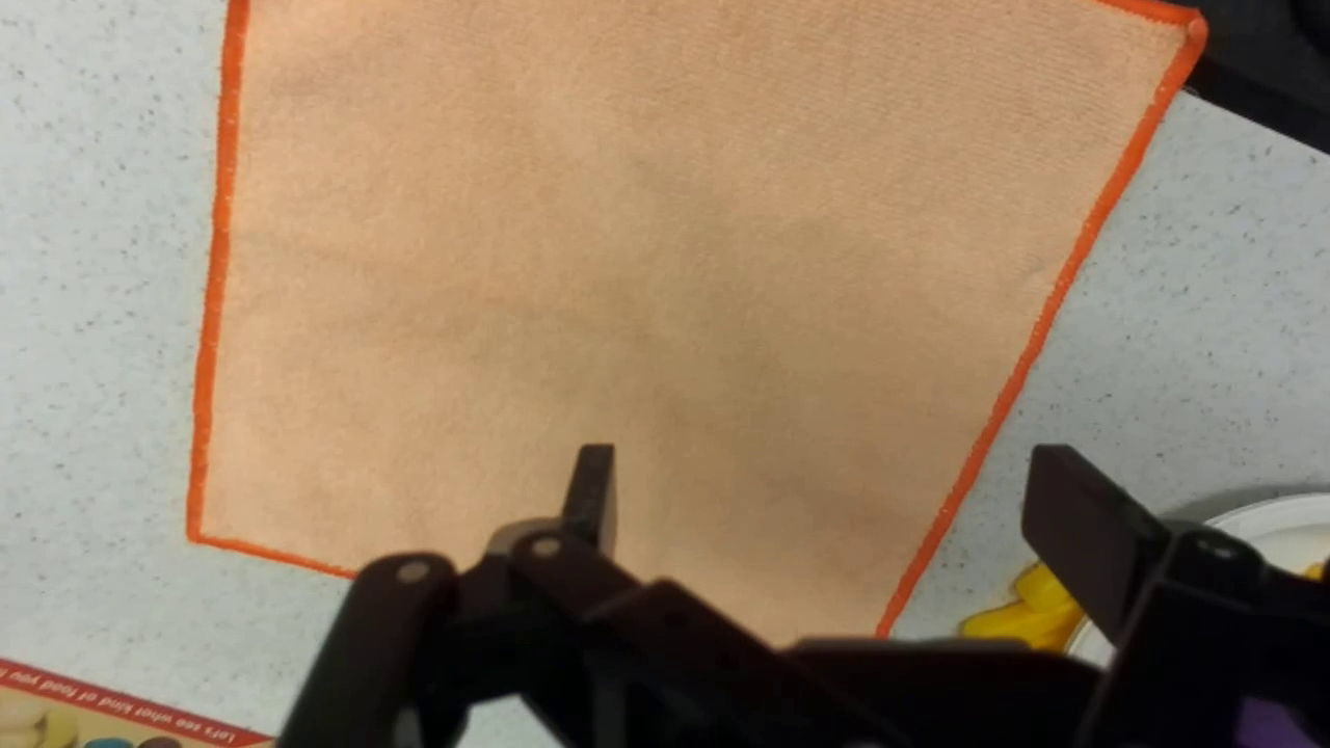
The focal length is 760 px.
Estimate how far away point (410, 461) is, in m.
0.283
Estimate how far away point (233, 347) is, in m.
0.266
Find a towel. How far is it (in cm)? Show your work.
Position in the image: (681, 230)
Edges: (204, 321), (1052, 321)
Span in pixels = 1052 − 204 = 848 px
True span ≈ 29.3 cm
Depth = focal length × true span / span in pixels = 760 × 29.3 / 848 = 26.3 cm
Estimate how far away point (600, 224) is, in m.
0.252
